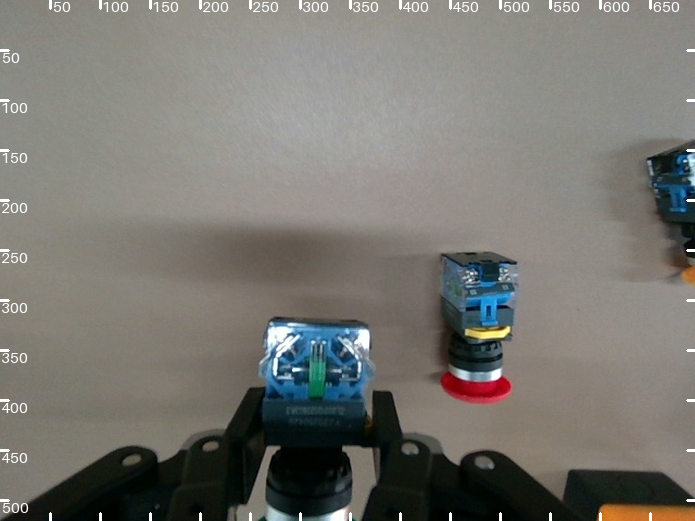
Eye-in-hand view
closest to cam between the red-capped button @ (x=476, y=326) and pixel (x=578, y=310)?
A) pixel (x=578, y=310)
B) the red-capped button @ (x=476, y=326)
B
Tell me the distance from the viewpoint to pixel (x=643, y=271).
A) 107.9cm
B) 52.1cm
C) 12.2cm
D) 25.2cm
D
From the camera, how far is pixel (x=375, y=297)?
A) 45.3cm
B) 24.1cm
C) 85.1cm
B
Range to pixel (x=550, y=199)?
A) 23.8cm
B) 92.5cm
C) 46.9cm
A
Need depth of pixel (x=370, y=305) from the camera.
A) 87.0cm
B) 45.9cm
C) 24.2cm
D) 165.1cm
C
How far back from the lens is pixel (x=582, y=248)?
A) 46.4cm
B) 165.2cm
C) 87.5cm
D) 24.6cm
D
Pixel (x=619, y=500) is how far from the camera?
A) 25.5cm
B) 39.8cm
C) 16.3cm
A
